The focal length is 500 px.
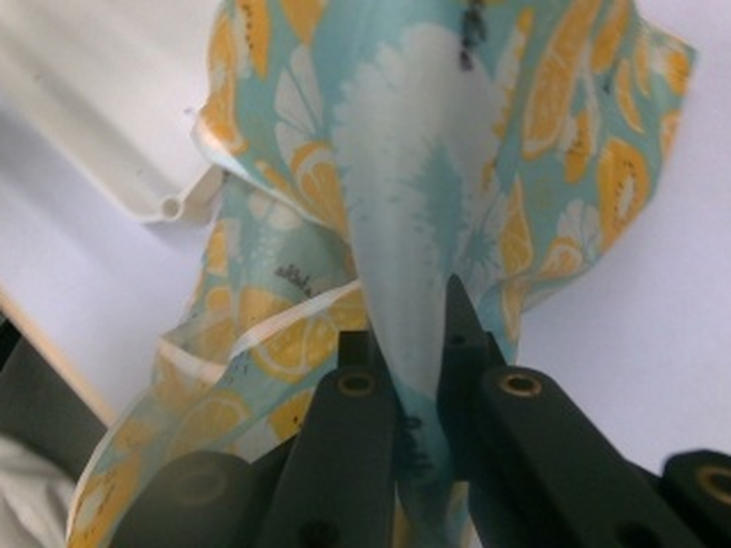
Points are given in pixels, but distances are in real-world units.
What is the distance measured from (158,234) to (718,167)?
356mm

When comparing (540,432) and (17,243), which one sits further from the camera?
(17,243)

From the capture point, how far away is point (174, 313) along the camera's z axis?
340 millimetres

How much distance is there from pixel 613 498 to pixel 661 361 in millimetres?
282

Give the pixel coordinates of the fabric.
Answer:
(410, 229)

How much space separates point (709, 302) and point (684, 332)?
2.2 cm

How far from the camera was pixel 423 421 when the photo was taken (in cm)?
8.0

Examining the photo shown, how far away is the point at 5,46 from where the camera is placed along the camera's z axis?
37.9 cm

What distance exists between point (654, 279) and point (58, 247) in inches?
15.87

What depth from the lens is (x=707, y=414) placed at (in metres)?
0.283

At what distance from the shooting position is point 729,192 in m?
0.284

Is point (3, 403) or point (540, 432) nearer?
point (540, 432)

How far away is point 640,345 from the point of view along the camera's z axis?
0.291 m

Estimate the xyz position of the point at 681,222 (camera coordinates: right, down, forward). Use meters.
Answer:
(0.185, -0.030, 0.289)

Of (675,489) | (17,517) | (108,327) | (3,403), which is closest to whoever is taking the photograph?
(675,489)

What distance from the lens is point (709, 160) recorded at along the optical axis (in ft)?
0.941

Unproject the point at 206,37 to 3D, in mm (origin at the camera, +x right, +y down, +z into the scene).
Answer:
(-111, -165, 345)

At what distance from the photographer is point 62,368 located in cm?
36.4
